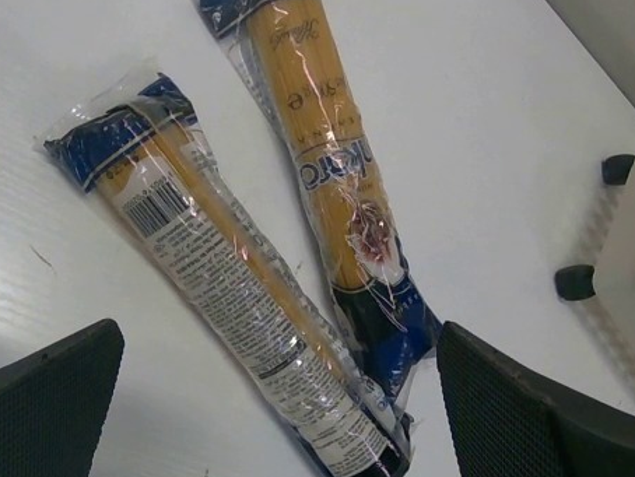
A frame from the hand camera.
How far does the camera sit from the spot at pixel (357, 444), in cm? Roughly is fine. 31 centimetres or so.
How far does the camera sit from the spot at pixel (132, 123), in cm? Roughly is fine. Close to 26 centimetres.
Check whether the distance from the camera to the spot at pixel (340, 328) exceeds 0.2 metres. yes
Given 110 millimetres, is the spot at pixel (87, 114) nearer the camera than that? no
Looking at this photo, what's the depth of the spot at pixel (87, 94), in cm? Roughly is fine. It's roughly 28 centimetres from the lens.
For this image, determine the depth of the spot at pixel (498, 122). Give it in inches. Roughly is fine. Depth: 20 inches.
